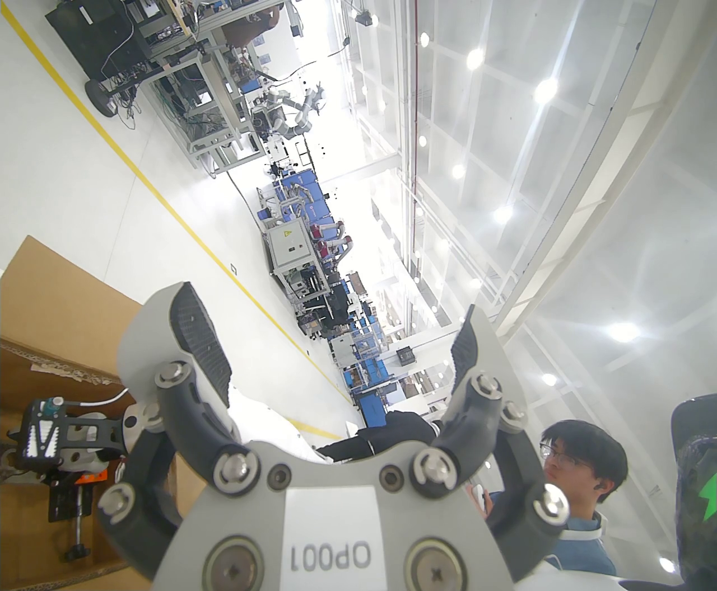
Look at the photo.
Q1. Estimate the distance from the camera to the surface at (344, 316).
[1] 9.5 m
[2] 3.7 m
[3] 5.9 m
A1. [3] 5.9 m

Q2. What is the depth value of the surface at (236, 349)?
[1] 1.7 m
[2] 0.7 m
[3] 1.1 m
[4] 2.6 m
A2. [4] 2.6 m

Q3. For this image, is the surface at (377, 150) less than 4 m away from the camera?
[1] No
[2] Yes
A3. [1] No

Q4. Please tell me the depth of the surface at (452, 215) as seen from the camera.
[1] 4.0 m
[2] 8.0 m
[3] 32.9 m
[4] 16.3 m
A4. [2] 8.0 m

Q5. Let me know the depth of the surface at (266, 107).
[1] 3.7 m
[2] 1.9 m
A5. [1] 3.7 m

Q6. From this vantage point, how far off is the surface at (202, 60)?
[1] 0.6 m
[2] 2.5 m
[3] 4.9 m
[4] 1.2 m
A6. [2] 2.5 m

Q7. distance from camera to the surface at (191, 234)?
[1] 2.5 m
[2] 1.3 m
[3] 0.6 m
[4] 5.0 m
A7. [1] 2.5 m

